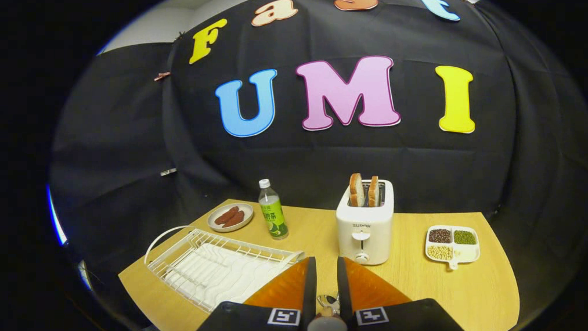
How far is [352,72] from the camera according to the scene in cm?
57.0

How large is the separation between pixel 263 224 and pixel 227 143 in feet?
1.492

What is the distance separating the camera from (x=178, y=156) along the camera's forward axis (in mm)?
969

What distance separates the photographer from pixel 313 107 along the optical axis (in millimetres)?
652

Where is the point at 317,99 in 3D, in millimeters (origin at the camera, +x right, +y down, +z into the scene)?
(75, -273, 637)

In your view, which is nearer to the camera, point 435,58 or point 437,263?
point 437,263

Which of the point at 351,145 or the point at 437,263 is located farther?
the point at 351,145

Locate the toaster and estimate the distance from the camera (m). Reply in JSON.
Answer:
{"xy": [365, 227], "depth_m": 0.321}

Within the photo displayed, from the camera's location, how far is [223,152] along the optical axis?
86.5cm

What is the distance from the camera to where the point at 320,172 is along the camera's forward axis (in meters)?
0.710

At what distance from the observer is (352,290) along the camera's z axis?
3.03 inches

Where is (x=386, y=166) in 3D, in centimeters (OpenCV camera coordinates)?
(32.2, 0.1, 61.3)

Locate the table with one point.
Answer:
(475,297)

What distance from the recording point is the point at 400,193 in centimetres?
61.8

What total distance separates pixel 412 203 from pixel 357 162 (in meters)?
0.289

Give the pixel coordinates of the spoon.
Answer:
[327,308]

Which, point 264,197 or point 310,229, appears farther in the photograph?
point 310,229

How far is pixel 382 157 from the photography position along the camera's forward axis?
0.611m

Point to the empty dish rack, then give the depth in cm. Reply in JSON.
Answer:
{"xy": [216, 265], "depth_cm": 42.9}

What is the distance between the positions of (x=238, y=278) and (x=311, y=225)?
0.306 meters

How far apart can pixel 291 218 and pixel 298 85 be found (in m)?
0.556
